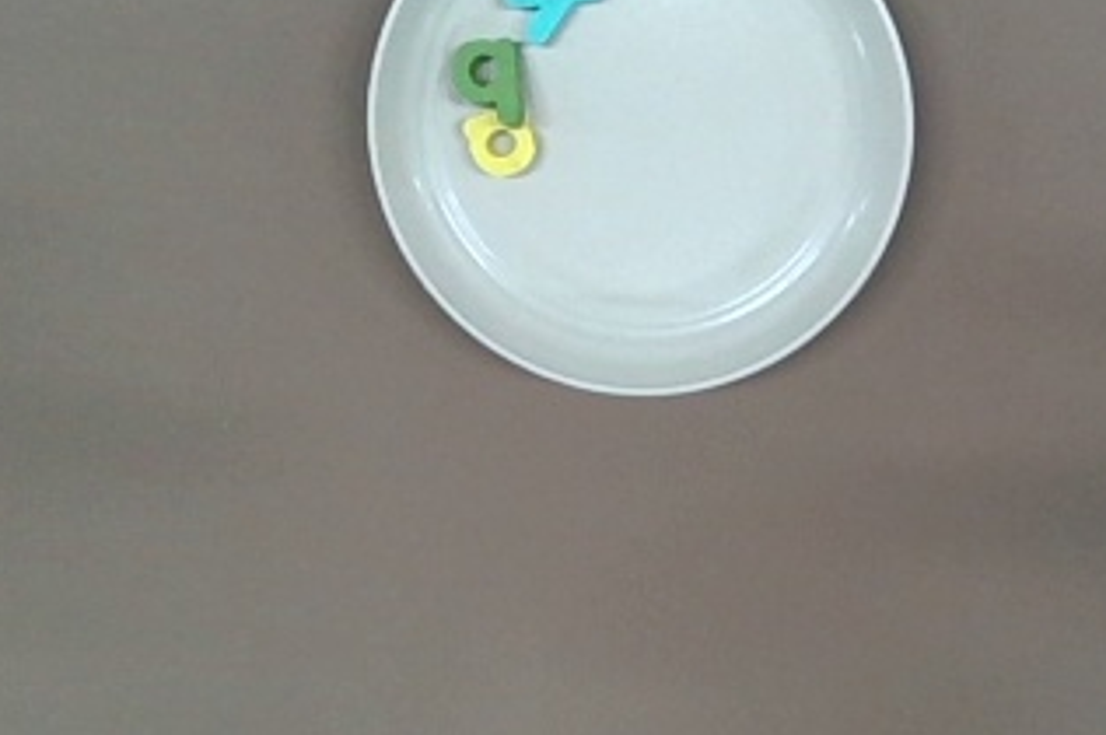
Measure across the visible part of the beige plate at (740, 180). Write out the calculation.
Physical size ≈ 19.9 cm
Edges: (369, 124), (915, 124)
Size in the image = 915 − 369 = 546 px
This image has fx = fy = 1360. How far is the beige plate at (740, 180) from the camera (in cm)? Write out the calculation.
Depth = focal length × physical size / size in the image = 1360 × 19.9 / 546 = 49.6 cm
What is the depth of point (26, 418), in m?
0.555
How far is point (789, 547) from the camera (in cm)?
57.0
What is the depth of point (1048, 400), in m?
0.548
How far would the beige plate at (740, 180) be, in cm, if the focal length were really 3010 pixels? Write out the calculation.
Depth = focal length × physical size / size in the image = 3010 × 19.9 / 546 = 109.7 cm
